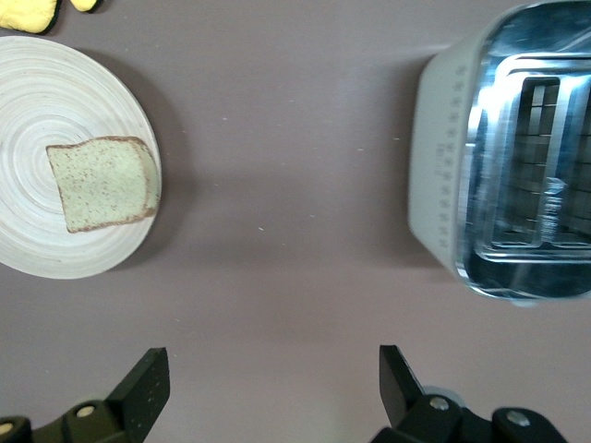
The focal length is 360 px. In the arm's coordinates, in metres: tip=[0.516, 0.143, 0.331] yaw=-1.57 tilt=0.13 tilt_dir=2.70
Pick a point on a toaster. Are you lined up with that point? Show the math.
Toaster: at (503, 157)
Spot straight below the gripper: (300, 209)
Gap right in the image ~ 0.174 m
Gap up in the image ~ 0.078 m
Image right, in the arm's axes = (cos(yaw), sin(yaw)) = (cos(-1.57), sin(-1.57)) = (0.001, -1.000)
Image up, in the arm's axes = (-sin(yaw), cos(yaw)) = (1.000, 0.001)
Move = gap right * image right + gap up * image up = 0.174 * (0.001, -1.000) + 0.078 * (1.000, 0.001) = (0.078, -0.174) m
New position = tip + move = (0.516, 0.143) + (0.078, -0.174) = (0.594, -0.031) m
Length of the move = sqrt(0.078**2 + (-0.174)**2) = 0.191 m
Lined up (within 0.02 m)? 0.191 >= 0.02, so no
